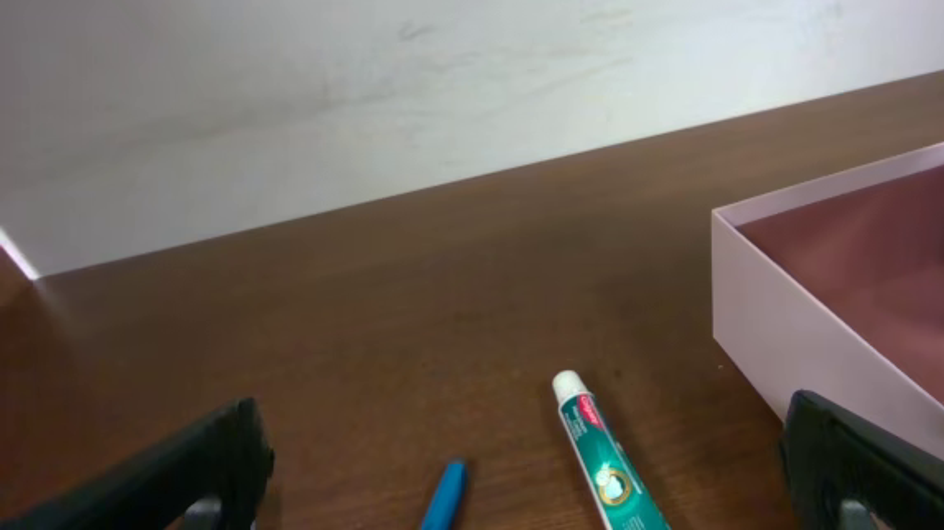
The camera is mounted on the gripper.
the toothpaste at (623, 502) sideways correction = right 4.2 cm
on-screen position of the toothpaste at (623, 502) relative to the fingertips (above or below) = below
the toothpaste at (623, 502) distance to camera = 23.5 cm
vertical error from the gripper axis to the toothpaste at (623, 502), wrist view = down 13.8 cm
